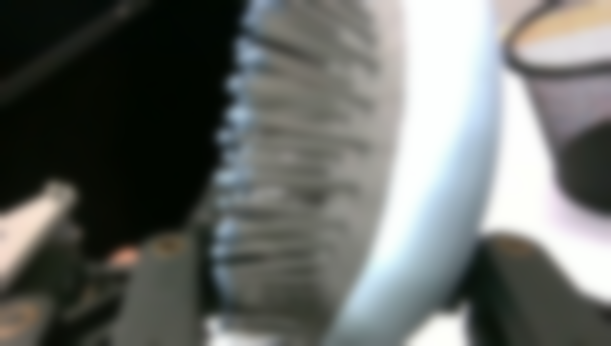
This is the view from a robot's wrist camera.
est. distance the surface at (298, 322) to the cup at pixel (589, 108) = 16.1 centimetres
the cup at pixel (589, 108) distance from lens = 15.9 centimetres
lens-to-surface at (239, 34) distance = 131.7 centimetres
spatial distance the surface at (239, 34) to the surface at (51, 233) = 130.3 centimetres
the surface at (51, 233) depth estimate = 14.5 centimetres
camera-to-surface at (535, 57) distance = 19.7 centimetres
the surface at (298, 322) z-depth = 8.1 centimetres
